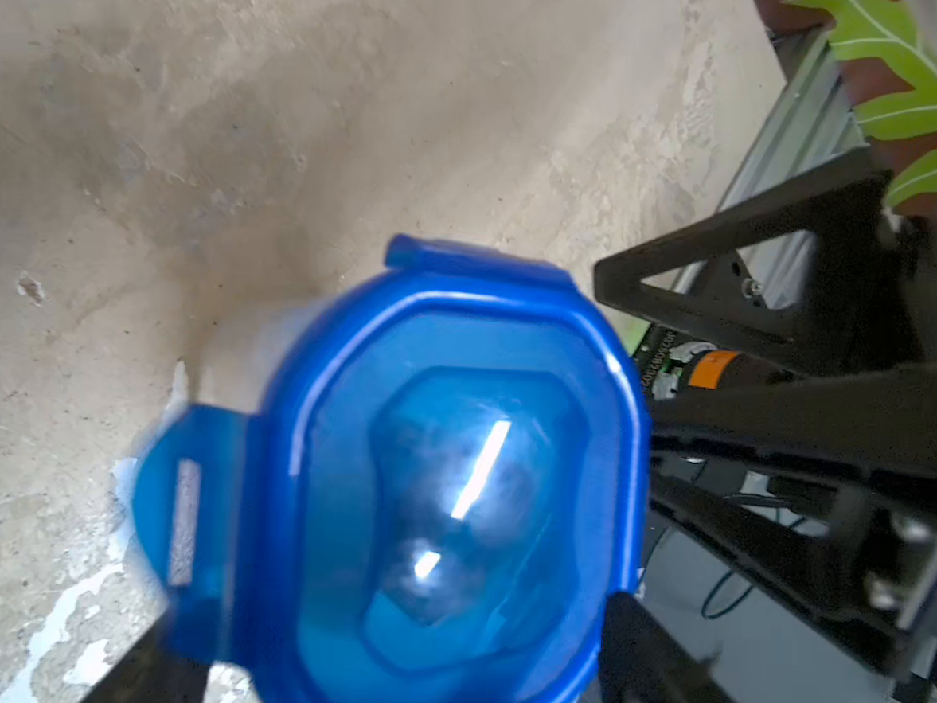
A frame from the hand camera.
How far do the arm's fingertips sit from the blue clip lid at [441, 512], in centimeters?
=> Distance is 2.2 centimeters.
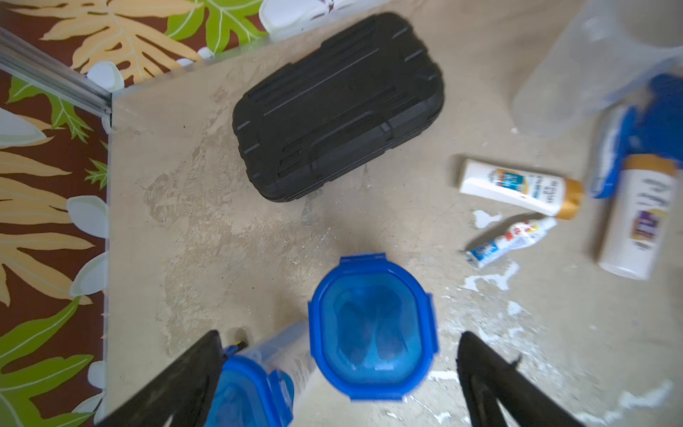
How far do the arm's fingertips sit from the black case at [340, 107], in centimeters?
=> Distance is 23.9 centimeters.
